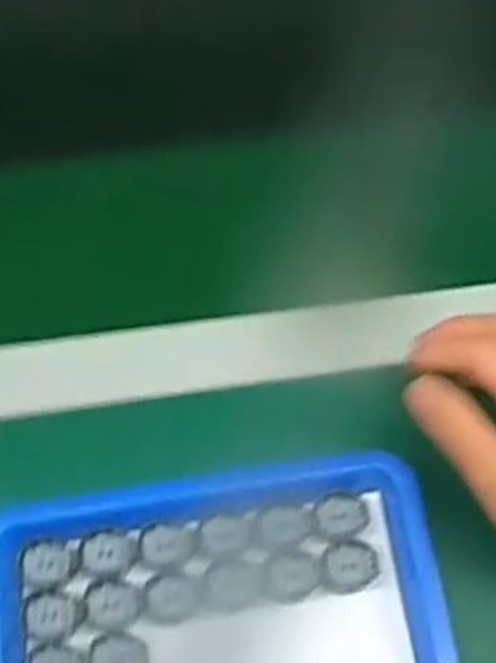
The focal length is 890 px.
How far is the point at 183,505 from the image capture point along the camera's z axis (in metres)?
0.448

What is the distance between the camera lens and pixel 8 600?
0.423m

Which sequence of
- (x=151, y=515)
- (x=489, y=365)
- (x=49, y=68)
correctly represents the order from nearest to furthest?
(x=489, y=365) → (x=151, y=515) → (x=49, y=68)

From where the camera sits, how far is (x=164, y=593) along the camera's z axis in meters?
0.430

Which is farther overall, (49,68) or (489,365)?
(49,68)

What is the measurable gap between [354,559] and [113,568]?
0.394 feet

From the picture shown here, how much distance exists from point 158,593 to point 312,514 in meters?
0.086

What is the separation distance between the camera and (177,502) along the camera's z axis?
1.474 feet

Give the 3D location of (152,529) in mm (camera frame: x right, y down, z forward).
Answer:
(-48, 100, 443)

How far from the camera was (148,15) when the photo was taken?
1.403 metres

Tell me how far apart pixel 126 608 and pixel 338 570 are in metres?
0.106

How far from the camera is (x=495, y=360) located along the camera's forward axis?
0.404 m

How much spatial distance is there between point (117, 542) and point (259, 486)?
7.7cm

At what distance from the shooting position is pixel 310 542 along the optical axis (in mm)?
435

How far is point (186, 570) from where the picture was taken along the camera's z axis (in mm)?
435

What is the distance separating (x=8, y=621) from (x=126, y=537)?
6.7cm

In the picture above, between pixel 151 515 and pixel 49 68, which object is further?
pixel 49 68

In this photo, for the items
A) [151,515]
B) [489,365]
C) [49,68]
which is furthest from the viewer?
[49,68]

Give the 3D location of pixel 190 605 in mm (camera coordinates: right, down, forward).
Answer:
(-28, 134, 427)

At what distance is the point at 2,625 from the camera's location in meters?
0.417

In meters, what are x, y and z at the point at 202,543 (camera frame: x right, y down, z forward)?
(-0.023, 0.107, 0.441)

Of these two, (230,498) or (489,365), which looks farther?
(230,498)
